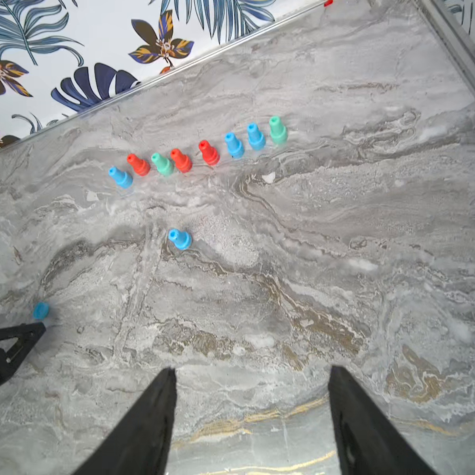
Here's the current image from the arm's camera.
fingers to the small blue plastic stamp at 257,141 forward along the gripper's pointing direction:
375 mm
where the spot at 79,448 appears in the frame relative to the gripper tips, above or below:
below
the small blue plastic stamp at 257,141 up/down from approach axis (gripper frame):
20 mm up
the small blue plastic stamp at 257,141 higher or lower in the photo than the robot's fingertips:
higher
